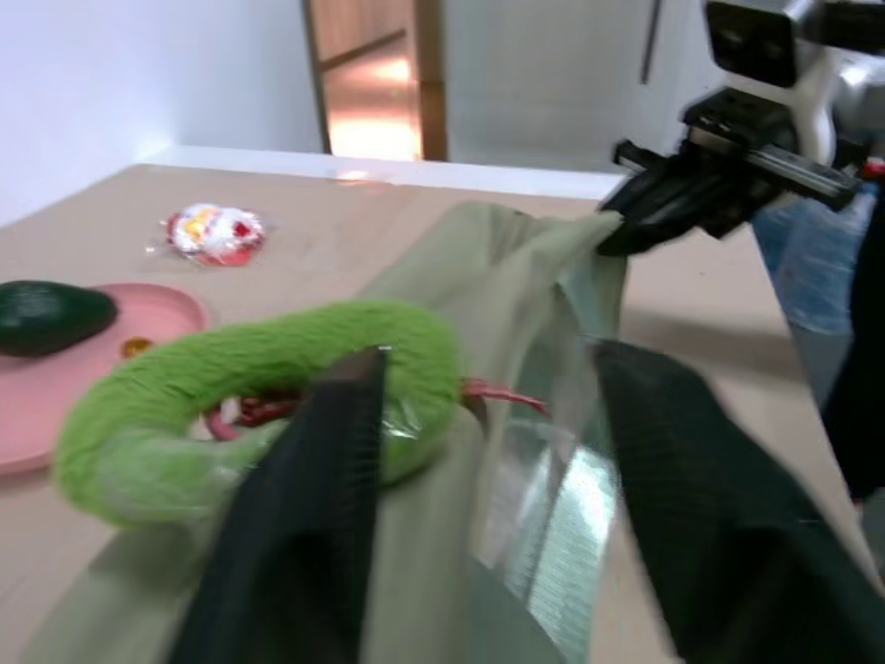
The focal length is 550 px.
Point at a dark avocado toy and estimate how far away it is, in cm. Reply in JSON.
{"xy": [47, 317], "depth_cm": 37.8}
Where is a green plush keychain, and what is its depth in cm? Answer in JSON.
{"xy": [130, 466], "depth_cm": 9.7}
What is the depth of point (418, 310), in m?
0.118
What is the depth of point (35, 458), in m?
0.300
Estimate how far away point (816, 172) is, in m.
0.229
